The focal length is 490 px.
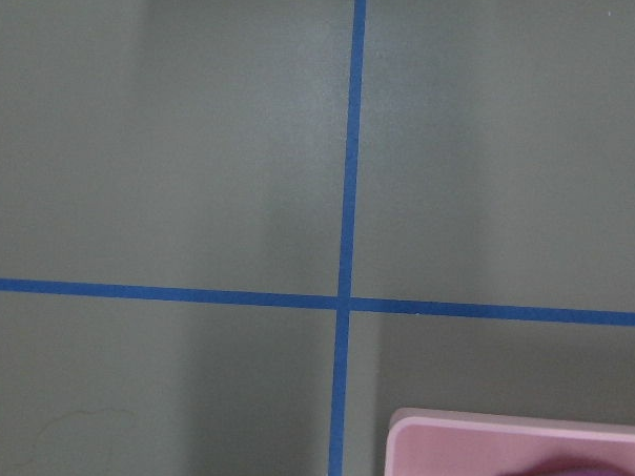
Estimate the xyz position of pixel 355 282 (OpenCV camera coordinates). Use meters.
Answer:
(0.030, 0.035, 0.380)

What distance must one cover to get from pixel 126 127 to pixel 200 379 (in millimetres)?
221

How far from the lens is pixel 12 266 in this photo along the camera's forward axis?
40.3cm

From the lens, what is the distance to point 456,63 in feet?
1.34

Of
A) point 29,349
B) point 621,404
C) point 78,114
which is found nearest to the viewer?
point 621,404

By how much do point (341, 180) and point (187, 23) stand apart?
19.9 cm

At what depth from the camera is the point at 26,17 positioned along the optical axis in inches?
17.59

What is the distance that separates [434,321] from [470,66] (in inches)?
8.41

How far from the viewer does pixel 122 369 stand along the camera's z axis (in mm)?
381

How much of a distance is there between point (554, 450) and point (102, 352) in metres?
0.35

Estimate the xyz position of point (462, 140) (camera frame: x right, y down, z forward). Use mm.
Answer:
(118, -80, 395)

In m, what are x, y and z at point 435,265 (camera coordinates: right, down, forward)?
(0.092, 0.021, 0.378)

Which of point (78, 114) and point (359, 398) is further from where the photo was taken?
point (78, 114)

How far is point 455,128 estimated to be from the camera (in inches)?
15.63

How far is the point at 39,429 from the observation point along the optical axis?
37.7 cm

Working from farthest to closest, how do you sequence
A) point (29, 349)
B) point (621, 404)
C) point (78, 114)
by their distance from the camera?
point (78, 114), point (29, 349), point (621, 404)

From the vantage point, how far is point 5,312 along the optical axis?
1.300 ft

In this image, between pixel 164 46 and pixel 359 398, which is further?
pixel 164 46

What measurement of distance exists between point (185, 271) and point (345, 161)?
0.16 meters

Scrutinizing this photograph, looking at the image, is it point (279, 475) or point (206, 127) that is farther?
point (206, 127)

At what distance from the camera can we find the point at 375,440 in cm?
35.7

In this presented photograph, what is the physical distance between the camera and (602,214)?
37.5cm

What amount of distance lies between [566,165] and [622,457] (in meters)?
0.22
